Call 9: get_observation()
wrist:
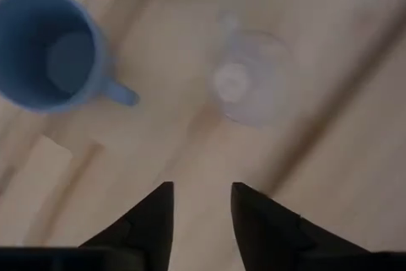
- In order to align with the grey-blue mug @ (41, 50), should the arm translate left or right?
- Easy: left.
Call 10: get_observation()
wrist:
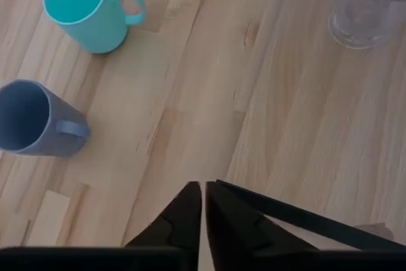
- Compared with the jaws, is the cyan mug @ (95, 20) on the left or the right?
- Pretty sure it's left.
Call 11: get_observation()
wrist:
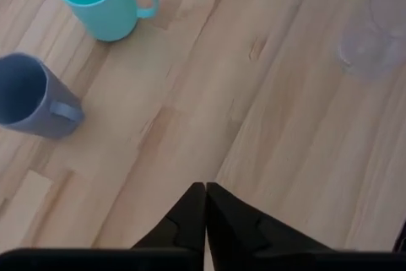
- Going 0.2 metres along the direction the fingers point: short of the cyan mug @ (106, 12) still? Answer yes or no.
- yes
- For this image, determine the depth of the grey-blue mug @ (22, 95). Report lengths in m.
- Its depth is about 0.363 metres.
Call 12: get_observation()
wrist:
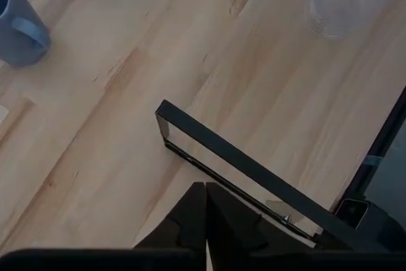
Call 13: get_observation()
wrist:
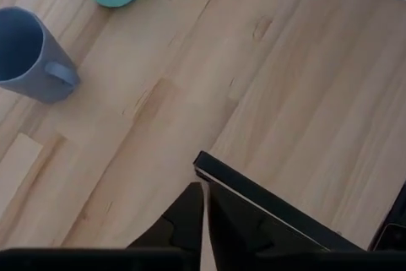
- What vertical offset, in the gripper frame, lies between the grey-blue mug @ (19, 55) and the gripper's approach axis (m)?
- Should be 0.051 metres up.
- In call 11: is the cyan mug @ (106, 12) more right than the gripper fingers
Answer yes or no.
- no
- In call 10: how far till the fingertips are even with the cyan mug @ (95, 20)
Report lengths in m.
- Close to 0.269 metres.
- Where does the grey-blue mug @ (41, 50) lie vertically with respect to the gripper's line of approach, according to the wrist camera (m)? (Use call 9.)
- Should be 0.057 metres up.
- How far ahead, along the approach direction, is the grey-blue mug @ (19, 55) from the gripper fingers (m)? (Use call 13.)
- About 0.275 metres.
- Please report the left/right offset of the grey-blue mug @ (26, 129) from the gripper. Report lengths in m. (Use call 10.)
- Something like 0.220 metres left.
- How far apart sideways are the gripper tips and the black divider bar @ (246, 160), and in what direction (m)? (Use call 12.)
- I'd say 0.031 metres right.
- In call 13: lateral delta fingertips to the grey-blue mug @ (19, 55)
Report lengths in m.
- That's 0.220 metres left.
